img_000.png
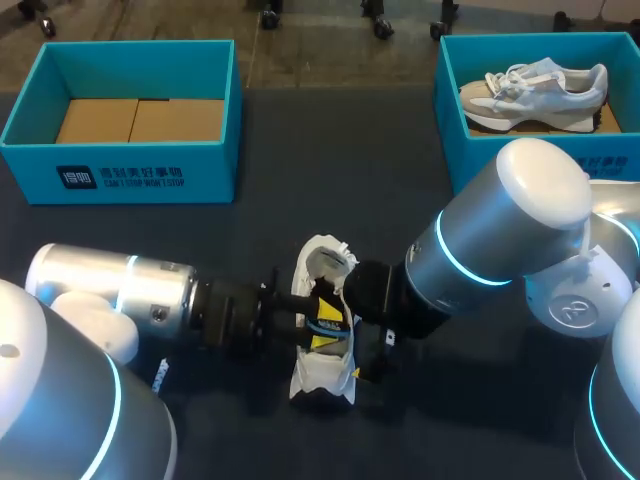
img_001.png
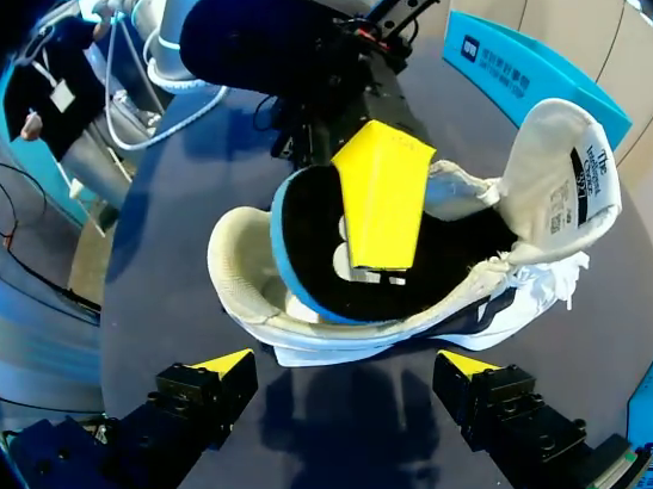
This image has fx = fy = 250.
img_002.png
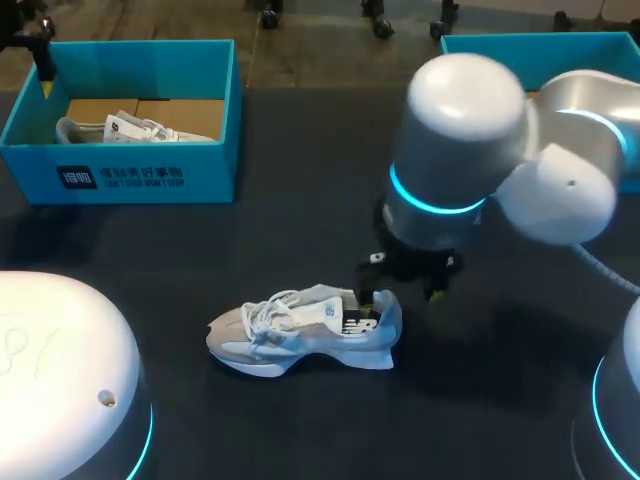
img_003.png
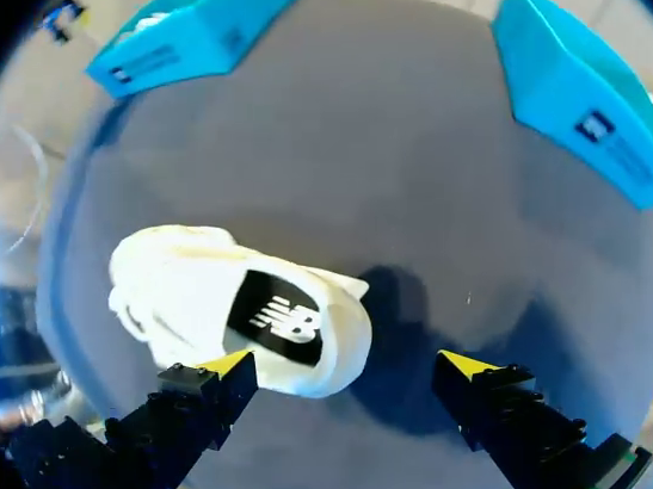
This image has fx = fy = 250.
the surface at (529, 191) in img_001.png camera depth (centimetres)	9
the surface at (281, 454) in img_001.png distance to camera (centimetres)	14
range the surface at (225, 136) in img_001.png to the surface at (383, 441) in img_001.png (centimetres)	40
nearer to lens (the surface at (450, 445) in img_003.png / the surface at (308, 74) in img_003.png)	surface at (450, 445) in img_003.png
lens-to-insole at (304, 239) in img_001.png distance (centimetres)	8
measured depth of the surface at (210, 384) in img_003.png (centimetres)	7
